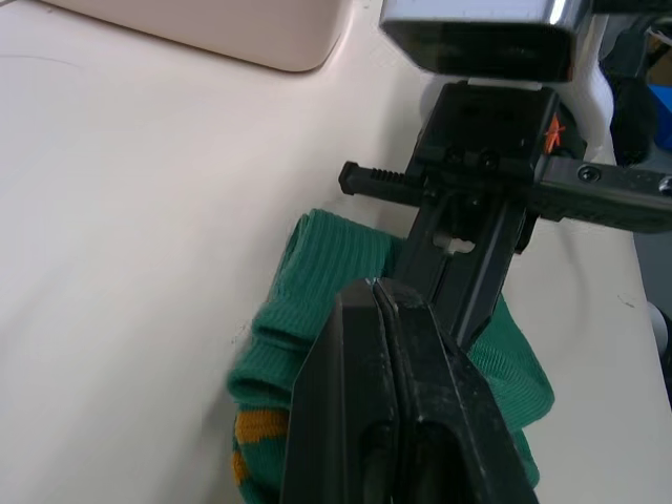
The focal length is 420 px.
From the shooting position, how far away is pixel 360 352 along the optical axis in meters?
0.07

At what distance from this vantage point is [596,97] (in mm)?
129

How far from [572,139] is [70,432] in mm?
188

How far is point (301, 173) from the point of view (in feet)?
0.71

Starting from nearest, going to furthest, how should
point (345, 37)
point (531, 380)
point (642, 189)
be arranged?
point (642, 189)
point (531, 380)
point (345, 37)

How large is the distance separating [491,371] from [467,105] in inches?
3.37

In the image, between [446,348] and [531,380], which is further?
[531,380]

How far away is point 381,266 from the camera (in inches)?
5.57

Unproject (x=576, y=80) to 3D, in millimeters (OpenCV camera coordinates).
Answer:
(73, -51, 123)

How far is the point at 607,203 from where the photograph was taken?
11.1 centimetres

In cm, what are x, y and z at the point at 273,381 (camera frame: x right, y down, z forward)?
(-1.8, 3.7, 11.8)

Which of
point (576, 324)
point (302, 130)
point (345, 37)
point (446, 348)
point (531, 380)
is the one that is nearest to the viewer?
point (446, 348)

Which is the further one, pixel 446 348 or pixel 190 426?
pixel 190 426

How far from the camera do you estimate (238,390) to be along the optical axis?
0.12 metres

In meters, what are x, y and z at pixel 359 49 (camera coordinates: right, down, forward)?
(0.018, -0.152, 0.312)

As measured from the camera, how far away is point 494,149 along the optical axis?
123 mm

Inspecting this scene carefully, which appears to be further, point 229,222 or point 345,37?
point 345,37

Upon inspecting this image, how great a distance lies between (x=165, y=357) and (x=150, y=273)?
3.8 cm

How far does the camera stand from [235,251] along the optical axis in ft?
0.59

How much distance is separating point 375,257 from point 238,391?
61 mm

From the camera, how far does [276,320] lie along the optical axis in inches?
4.85

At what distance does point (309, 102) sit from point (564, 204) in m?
0.18

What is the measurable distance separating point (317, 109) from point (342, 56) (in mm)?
73
